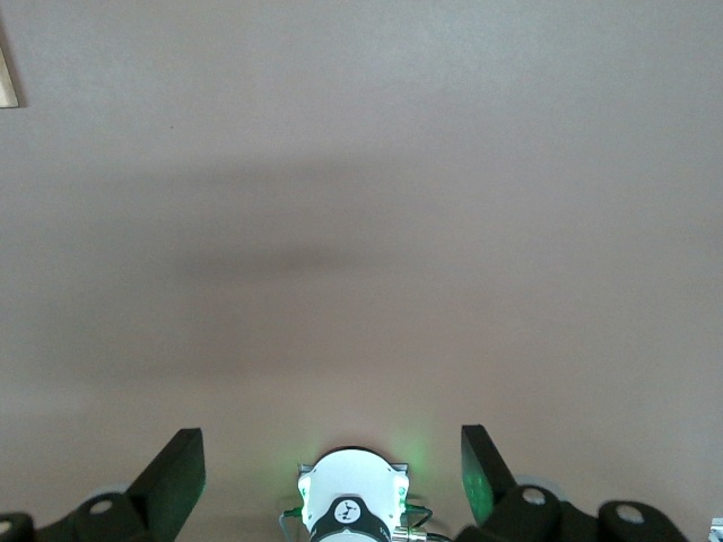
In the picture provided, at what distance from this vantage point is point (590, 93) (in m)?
0.52

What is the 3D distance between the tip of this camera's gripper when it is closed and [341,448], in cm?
60.9

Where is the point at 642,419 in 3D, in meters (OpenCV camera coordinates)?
(0.443, 0.234, 0.689)

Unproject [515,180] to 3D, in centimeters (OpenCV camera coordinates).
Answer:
(19.3, -11.8, 55.6)

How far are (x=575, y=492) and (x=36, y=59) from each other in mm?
1014

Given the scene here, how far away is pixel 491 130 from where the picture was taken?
534 millimetres

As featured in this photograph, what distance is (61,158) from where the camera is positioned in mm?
557

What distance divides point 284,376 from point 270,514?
30.3 centimetres

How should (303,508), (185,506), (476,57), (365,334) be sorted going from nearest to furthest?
1. (185,506)
2. (476,57)
3. (365,334)
4. (303,508)

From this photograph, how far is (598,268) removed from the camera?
597mm

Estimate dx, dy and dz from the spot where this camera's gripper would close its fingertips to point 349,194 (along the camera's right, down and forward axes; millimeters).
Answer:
(-8, -161, 404)

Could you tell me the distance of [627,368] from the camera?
0.66 metres

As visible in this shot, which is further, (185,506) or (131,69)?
(131,69)

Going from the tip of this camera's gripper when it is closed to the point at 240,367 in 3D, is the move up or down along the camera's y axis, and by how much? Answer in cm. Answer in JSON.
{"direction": "down", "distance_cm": 8.6}

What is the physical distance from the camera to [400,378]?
0.67 m

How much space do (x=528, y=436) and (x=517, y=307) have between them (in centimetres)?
23.8

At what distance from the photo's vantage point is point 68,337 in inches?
25.81

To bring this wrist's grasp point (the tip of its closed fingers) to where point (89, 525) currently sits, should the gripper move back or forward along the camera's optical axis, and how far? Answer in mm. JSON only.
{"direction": "back", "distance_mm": 67}

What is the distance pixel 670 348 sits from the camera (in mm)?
641

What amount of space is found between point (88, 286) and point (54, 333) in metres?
0.11

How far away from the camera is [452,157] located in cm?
54.7

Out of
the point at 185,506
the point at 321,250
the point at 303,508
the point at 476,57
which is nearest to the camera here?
the point at 185,506

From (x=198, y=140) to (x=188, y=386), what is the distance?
1.244 ft

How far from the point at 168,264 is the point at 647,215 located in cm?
64.9

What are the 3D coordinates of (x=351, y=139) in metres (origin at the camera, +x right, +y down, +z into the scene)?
(-0.015, -0.166, 0.542)

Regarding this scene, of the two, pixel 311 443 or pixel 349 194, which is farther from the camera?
pixel 311 443

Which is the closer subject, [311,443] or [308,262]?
[308,262]
